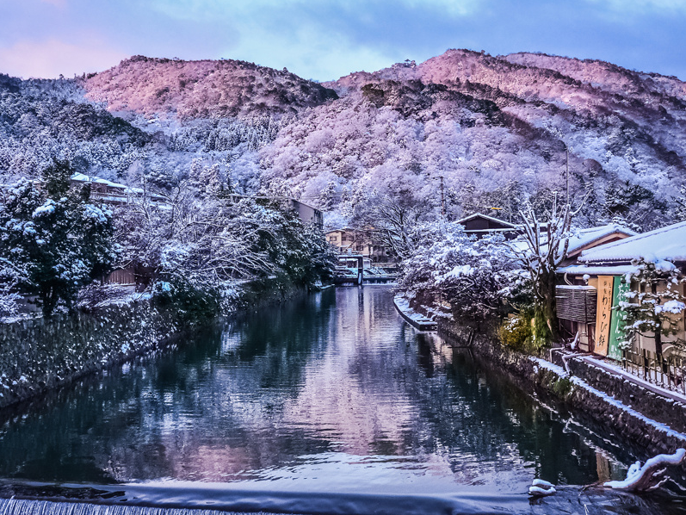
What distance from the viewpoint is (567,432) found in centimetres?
1139

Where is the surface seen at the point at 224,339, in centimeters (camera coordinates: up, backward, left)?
(-344, -2471, 497)

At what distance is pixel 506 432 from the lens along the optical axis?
11.6m

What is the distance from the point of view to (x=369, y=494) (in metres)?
8.27

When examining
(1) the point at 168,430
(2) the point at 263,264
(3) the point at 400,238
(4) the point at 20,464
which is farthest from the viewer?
(3) the point at 400,238

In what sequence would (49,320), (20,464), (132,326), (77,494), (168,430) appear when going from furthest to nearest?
(132,326)
(49,320)
(168,430)
(20,464)
(77,494)

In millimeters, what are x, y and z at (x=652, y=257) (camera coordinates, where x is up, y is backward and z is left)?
(-6, -11376, -5797)

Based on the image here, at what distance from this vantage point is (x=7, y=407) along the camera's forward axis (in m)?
13.3

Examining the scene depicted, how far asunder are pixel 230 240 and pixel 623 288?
61.4ft

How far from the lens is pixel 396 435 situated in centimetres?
1148

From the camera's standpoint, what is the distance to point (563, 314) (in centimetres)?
1575

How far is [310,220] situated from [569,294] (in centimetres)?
5516

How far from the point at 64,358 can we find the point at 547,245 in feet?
46.1

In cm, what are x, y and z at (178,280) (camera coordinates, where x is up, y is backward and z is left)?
(-92, -2376, 665)

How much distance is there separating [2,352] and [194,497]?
27.0 feet

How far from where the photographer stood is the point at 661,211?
188ft

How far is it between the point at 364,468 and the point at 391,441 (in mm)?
1657

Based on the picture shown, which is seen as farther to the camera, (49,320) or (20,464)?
(49,320)

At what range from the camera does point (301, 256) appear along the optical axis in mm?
48093

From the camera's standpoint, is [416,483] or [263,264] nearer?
[416,483]

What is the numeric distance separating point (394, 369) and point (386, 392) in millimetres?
2788

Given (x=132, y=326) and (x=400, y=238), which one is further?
(x=400, y=238)

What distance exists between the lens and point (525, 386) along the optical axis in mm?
15339
